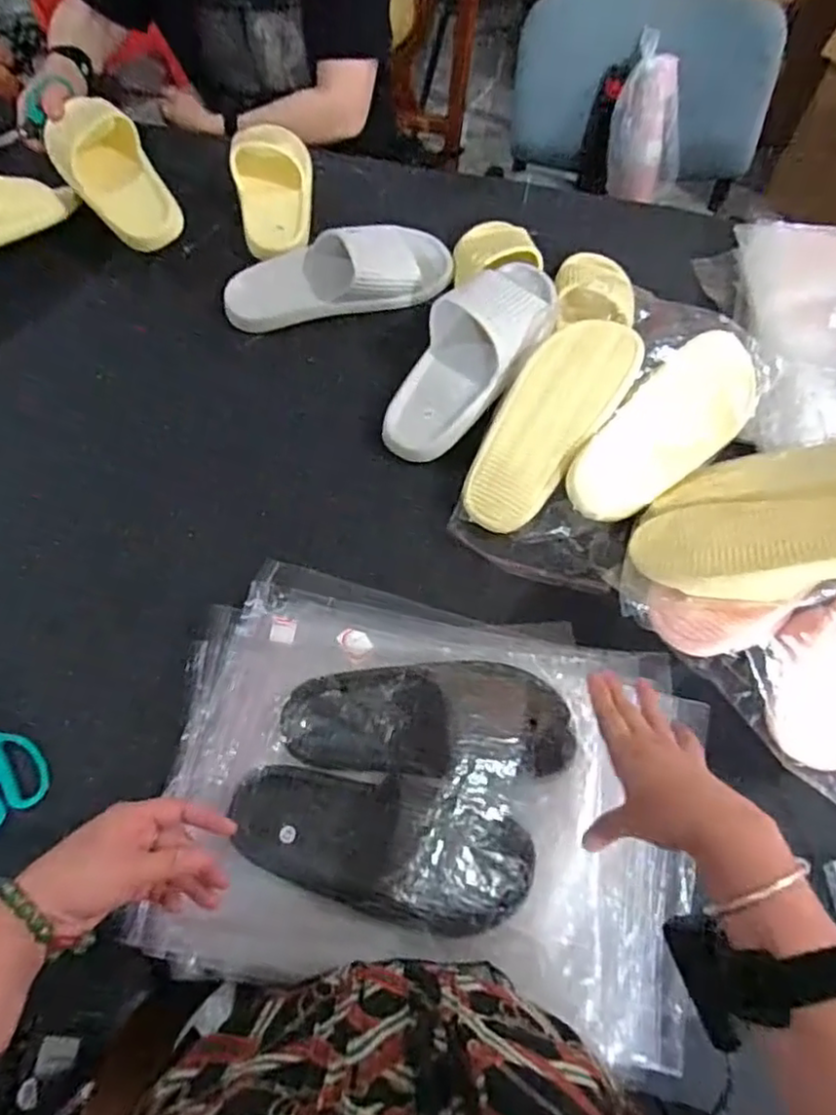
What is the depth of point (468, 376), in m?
0.726
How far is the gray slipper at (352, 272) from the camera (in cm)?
80.8
